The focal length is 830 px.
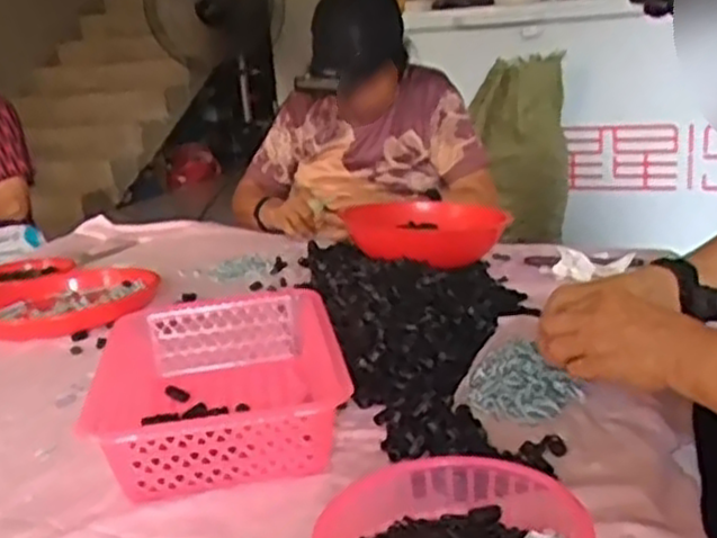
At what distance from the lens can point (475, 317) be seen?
92.1 centimetres

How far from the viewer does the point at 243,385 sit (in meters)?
0.850

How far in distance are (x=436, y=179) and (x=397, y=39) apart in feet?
0.800

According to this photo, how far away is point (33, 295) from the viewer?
3.818 ft

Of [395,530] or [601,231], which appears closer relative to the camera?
[395,530]

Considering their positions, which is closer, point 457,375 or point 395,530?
point 395,530

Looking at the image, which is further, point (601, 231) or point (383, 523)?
point (601, 231)

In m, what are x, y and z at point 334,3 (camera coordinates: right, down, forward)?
(-0.038, -0.428, 1.340)

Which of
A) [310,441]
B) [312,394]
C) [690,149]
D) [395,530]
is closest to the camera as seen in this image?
[395,530]

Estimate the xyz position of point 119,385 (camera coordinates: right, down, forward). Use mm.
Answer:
(-216, 106, 760)

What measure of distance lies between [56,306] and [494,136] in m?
1.317

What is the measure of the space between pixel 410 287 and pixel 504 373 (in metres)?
0.178

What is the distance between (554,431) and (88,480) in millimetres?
393

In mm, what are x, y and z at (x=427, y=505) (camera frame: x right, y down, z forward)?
(49, 170, 594)

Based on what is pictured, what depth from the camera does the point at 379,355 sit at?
2.657 ft

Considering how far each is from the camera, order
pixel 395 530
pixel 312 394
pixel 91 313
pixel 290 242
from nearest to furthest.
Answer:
pixel 395 530
pixel 312 394
pixel 91 313
pixel 290 242

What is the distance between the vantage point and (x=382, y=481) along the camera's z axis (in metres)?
0.584

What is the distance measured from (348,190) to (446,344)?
637mm

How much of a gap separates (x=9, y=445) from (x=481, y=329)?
0.484m

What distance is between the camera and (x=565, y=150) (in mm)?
2165

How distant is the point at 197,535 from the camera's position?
0.612 m

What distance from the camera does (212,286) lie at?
3.840 feet

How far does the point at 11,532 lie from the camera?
632 millimetres
